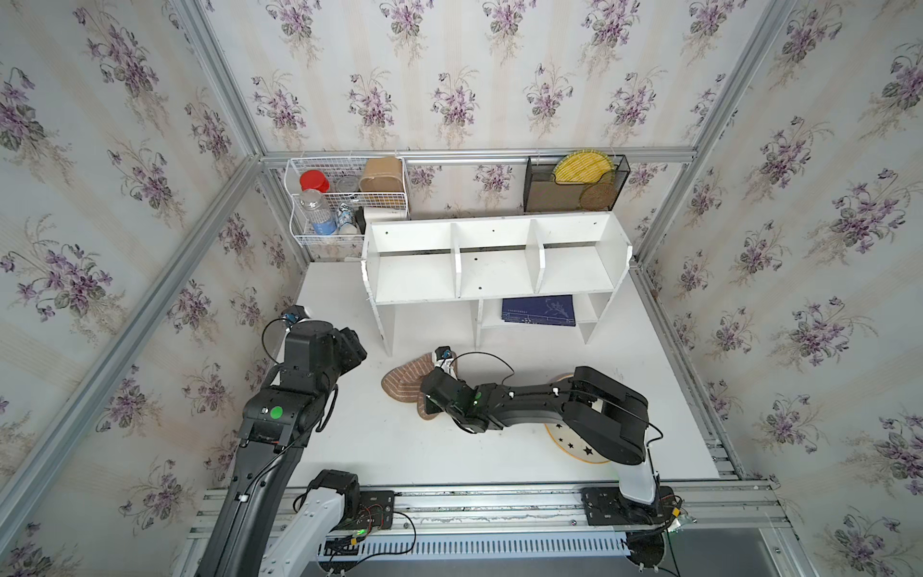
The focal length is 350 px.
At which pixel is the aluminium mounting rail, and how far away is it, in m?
(740, 508), 0.758 m
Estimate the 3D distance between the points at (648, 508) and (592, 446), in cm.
25.4
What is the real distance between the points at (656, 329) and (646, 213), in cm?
38.1
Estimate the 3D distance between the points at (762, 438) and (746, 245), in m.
0.456
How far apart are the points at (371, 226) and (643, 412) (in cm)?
63.9
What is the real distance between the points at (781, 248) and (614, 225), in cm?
36.1
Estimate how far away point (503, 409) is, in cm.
60.7
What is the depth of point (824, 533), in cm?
67.5
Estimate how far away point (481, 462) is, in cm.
81.7
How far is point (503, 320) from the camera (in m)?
0.911
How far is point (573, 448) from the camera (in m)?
0.816
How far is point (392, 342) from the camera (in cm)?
101.7
